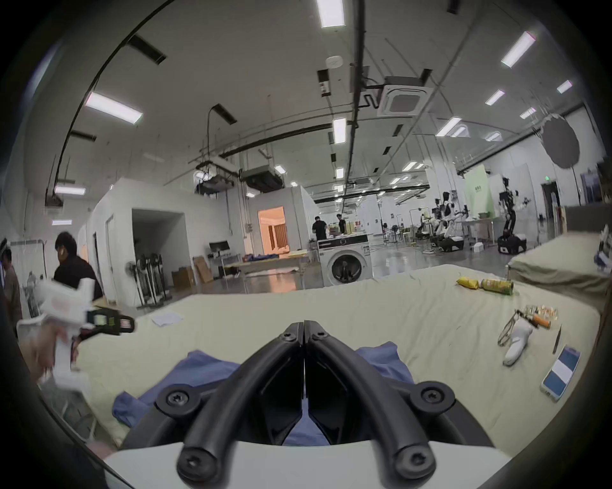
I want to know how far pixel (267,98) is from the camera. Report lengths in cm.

424.3 centimeters

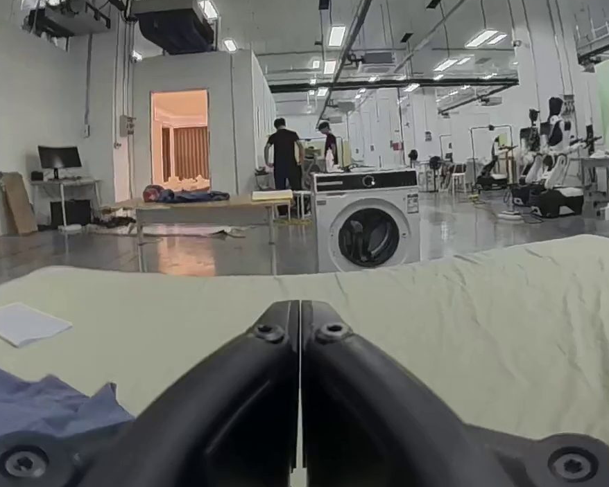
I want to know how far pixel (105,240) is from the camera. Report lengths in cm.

505.3 centimeters

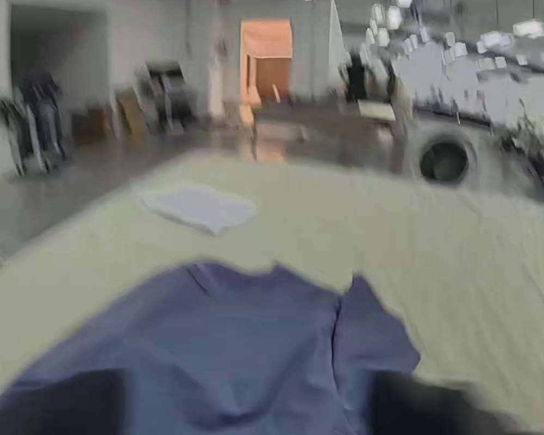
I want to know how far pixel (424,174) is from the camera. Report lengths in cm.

194.7 centimeters

